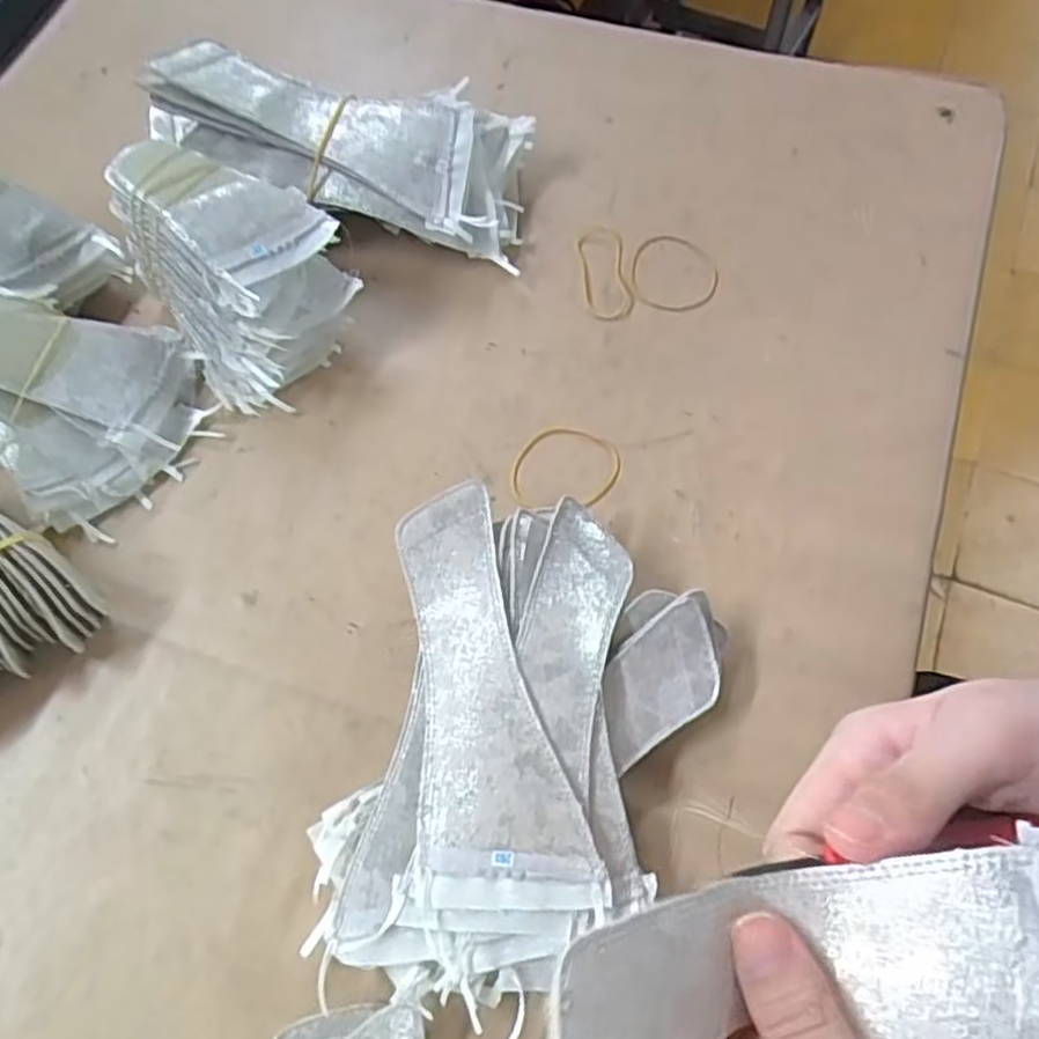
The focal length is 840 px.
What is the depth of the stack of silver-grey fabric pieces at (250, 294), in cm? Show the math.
Edge pixels: (127, 147), (291, 411)
True span ≈ 15.2 cm
Apparent span = sqrt((291 - 127)^2 + (411 - 147)^2) = 311 px
Distance = focal length * true span / apparent span = 840 * 15.2 / 311 = 41.1 cm
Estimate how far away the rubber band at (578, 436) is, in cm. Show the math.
Edge pixels: (510, 468), (621, 467)
True span ≈ 5.2 cm
Apparent span = sqrt((621 - 510)^2 + (468 - 467)^2) = 111 px
Distance = focal length * true span / apparent span = 840 * 5.2 / 111 = 39.4 cm
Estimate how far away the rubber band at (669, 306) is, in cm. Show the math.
Edge pixels: (629, 274), (719, 274)
True span ≈ 4.8 cm
Apparent span = 719 - 629 = 90 px
Distance = focal length * true span / apparent span = 840 * 4.8 / 90 = 44.8 cm
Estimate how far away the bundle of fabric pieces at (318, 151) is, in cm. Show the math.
Edge pixels: (144, 68), (521, 204)
True span ≈ 21.3 cm
Apparent span = sqrt((521 - 144)^2 + (204 - 68)^2) = 401 px
Distance = focal length * true span / apparent span = 840 * 21.3 / 401 = 44.6 cm
